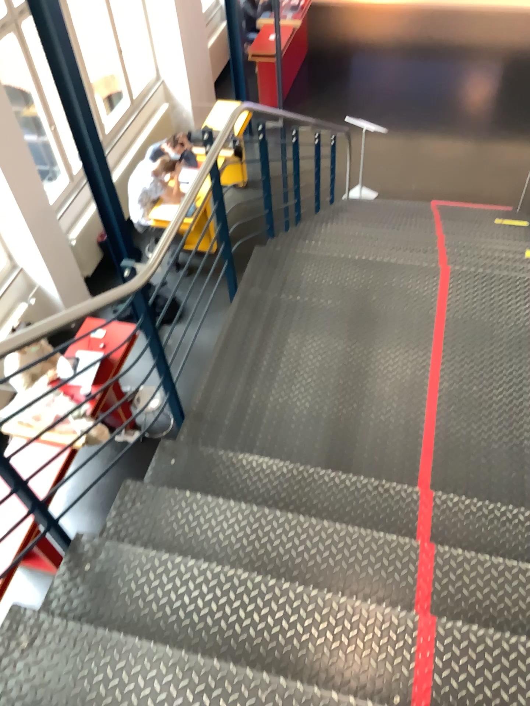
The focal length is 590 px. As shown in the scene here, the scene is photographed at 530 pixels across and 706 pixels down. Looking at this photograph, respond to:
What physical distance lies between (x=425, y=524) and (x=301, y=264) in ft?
6.68

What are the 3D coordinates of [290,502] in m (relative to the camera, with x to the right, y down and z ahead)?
(0.10, 0.61, 2.31)

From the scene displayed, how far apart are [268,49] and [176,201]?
219cm

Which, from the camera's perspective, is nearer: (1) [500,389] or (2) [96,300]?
(2) [96,300]

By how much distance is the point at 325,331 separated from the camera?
315 centimetres

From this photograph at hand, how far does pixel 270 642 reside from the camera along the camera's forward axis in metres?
1.68

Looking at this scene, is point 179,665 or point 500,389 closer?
point 179,665

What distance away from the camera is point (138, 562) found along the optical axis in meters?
1.89

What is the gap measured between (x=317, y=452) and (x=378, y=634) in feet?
3.36

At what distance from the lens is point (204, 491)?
91.4 inches

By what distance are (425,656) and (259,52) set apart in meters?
3.67

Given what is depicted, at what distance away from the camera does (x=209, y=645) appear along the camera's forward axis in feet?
5.49

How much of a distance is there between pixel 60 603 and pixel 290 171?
3358mm

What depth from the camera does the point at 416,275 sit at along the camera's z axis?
3.42m

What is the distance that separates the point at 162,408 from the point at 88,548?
79 centimetres

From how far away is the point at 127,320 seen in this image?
229cm

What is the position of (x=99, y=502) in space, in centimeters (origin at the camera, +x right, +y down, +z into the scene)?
(-61, 58, 219)

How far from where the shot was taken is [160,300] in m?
2.47

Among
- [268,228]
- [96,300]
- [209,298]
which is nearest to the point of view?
[96,300]

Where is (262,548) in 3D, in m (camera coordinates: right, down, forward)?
(-0.01, 0.70, 2.04)

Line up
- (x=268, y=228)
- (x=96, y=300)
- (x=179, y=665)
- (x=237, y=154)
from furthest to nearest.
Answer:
(x=268, y=228), (x=237, y=154), (x=96, y=300), (x=179, y=665)

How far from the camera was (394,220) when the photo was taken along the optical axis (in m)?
4.37

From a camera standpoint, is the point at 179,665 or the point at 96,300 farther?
the point at 96,300
